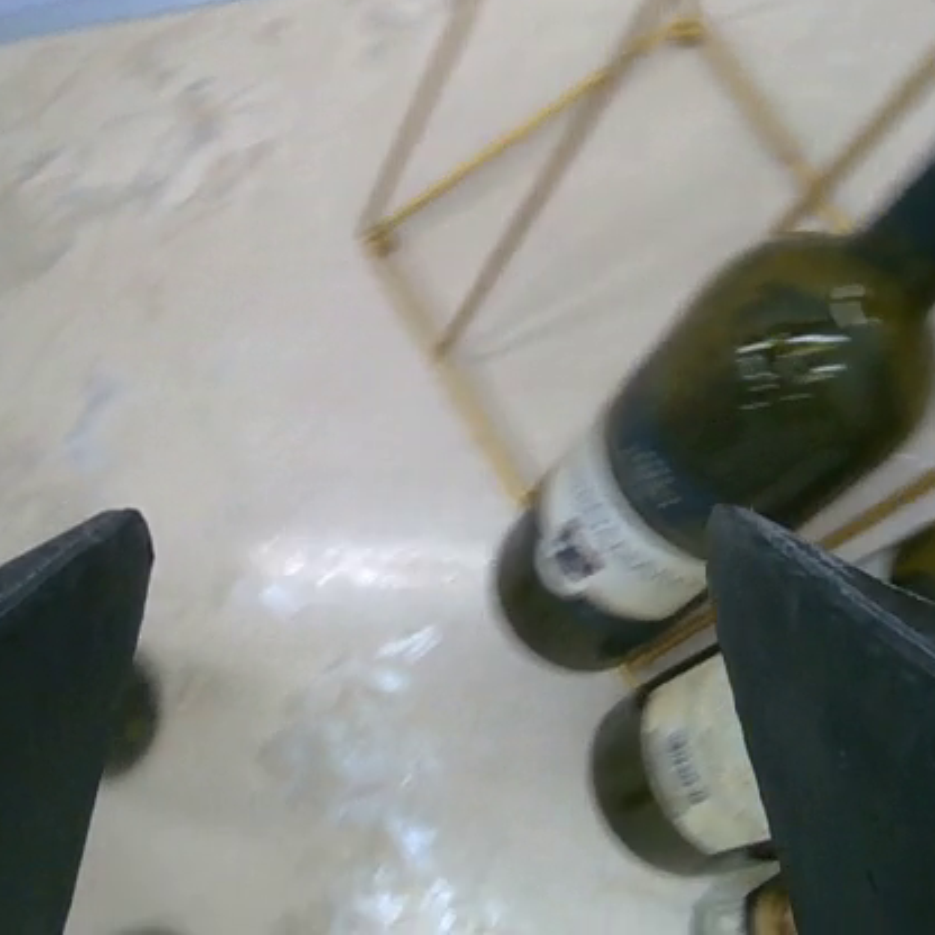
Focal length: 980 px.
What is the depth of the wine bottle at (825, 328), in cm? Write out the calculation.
Actual size ≈ 6.5 cm
Endpoints: (759, 245), (907, 432)
Size in pixels = √((907 - 759)² + (432 - 245)²) = 238 px
Depth = focal length · actual size / size in pixels = 980 · 6.5 / 238 = 26.8 cm
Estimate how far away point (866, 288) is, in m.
0.252
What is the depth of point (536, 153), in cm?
50.2
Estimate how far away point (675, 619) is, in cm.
35.4
